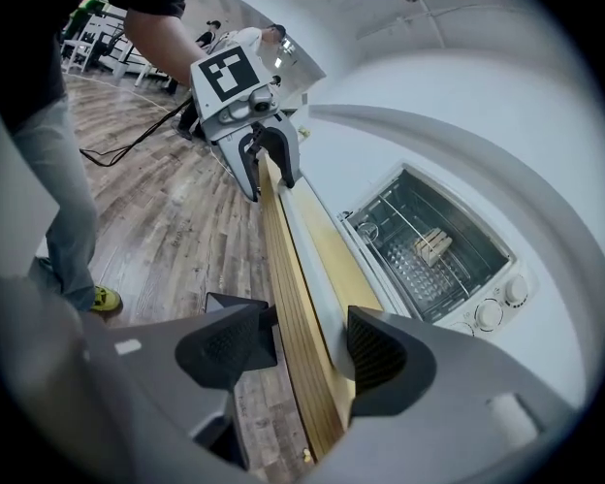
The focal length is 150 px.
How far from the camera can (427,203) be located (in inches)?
12.23

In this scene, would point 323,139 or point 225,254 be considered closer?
point 225,254

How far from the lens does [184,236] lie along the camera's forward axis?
0.777 m

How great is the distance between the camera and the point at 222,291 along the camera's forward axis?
772 mm

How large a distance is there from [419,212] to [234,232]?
1.200 metres

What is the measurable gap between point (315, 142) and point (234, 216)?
1326 mm

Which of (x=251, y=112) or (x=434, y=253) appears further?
(x=434, y=253)

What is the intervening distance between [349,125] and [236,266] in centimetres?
169.1

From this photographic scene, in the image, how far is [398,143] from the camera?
777mm

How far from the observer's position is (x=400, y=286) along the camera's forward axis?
43.6 cm

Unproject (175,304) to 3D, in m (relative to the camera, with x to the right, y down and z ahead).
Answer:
(-0.597, 0.300, 0.538)

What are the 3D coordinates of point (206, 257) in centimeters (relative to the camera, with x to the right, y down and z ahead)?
(-60.1, 10.2, 82.6)

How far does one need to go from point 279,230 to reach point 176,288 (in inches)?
30.89

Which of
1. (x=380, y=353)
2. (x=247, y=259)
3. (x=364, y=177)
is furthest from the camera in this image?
(x=247, y=259)

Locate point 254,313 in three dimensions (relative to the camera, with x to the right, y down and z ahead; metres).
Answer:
(-0.030, 0.045, 0.085)

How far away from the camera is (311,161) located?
4.784 feet

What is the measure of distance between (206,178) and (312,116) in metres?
2.080

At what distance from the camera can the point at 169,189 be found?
32.74 inches

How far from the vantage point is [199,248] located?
81.6cm

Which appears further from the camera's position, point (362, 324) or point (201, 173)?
point (201, 173)

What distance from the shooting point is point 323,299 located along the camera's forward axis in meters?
0.108

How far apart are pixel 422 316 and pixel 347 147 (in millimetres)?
1316

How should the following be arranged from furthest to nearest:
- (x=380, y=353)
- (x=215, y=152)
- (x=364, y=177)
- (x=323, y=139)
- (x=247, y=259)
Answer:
(x=215, y=152) → (x=323, y=139) → (x=247, y=259) → (x=364, y=177) → (x=380, y=353)
